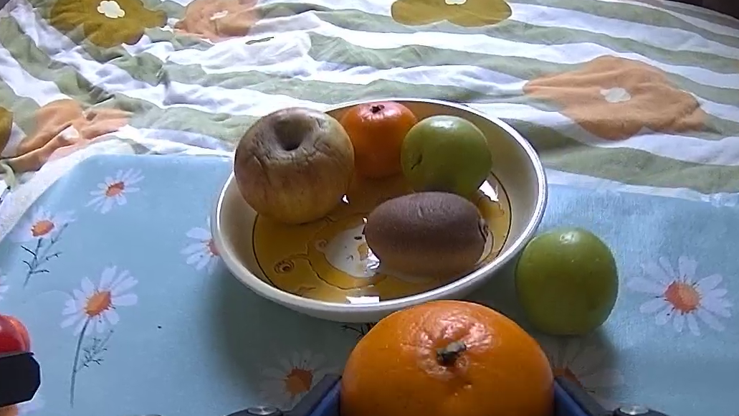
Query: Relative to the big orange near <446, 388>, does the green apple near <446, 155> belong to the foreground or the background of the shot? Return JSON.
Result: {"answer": "the background"}
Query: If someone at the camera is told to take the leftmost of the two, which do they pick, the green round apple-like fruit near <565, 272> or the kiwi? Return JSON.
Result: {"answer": "the kiwi"}
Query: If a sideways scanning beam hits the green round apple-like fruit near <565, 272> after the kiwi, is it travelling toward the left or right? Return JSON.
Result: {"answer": "right"}
